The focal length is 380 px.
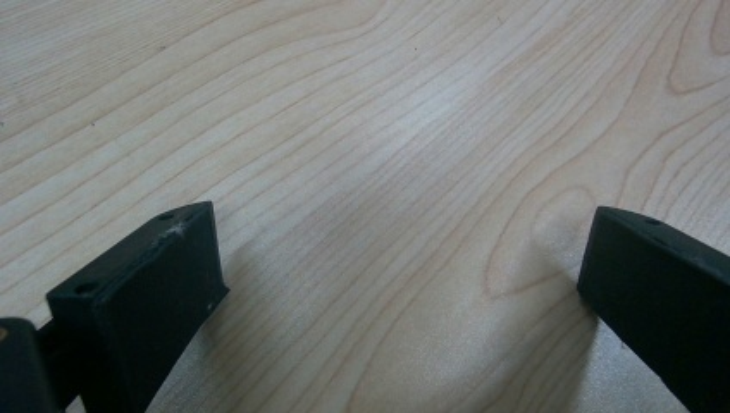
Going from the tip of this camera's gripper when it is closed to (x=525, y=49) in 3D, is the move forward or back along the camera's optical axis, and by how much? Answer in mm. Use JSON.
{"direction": "forward", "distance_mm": 19}

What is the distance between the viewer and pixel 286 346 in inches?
3.62

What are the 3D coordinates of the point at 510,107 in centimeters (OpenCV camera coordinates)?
(4.7, -3.2, 12.2)

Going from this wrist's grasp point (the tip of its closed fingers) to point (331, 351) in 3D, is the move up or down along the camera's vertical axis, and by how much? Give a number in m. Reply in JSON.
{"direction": "down", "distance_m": 0.028}

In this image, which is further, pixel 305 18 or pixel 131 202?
pixel 305 18

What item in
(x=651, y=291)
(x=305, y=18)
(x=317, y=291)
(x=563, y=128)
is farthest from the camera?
(x=305, y=18)

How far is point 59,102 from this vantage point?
123 mm

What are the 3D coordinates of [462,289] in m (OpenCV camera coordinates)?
(0.025, 0.022, 0.098)

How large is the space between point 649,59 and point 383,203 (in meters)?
0.110

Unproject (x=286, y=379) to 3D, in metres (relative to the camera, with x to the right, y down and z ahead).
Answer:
(-0.019, 0.041, 0.089)

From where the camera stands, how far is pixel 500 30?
136mm

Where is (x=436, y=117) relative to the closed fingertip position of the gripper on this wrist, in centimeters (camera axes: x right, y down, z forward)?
(1.3, -3.6, 0.7)

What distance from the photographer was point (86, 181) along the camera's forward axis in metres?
0.111

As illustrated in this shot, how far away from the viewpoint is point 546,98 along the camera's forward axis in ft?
0.403

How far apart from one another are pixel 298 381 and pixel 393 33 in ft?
0.385

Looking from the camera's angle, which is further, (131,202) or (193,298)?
(131,202)

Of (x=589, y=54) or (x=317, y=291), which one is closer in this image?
(x=317, y=291)

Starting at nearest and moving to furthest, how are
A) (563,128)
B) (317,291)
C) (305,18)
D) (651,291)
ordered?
(651,291), (317,291), (563,128), (305,18)

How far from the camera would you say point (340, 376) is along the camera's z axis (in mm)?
89

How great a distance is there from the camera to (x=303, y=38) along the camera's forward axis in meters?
0.134

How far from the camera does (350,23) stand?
13.8 cm

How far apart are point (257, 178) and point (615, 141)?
111 millimetres

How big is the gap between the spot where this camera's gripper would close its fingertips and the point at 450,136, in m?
0.034

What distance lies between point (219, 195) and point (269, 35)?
0.065 m

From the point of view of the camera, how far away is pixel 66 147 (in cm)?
11.6

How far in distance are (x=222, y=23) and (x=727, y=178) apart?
0.174 metres
